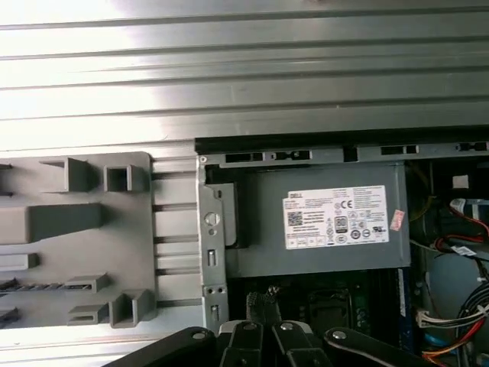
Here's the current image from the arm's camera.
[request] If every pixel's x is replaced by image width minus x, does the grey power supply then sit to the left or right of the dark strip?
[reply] left
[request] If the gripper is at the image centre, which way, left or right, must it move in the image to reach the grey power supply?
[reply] right
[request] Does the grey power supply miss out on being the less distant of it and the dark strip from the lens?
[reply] no
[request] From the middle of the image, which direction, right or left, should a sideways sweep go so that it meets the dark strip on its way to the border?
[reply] left
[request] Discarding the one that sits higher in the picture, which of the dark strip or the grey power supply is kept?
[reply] the dark strip
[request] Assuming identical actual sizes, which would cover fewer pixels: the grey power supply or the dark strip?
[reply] the dark strip
